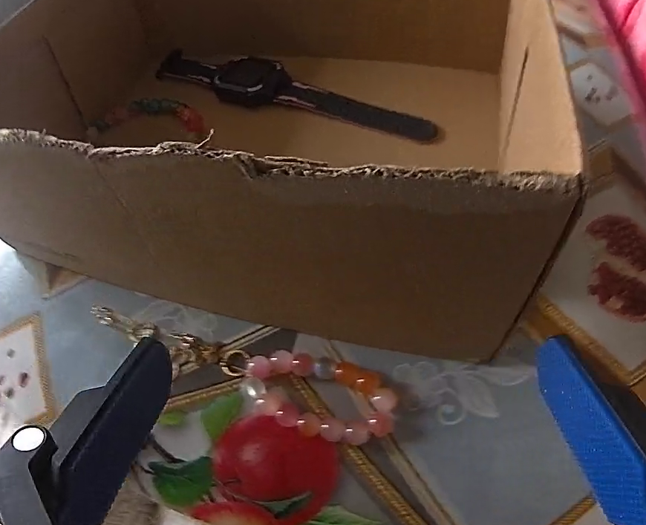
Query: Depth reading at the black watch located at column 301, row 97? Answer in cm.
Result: 28.7 cm.
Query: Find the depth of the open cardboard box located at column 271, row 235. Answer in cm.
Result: 13.7 cm.
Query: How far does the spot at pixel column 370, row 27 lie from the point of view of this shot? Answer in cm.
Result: 28.8 cm.
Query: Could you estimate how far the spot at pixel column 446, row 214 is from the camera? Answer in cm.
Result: 10.7 cm.
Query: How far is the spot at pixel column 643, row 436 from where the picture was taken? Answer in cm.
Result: 6.2 cm.
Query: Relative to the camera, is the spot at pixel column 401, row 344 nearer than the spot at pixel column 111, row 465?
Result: No.
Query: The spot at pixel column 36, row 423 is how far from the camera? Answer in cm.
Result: 18.9 cm.
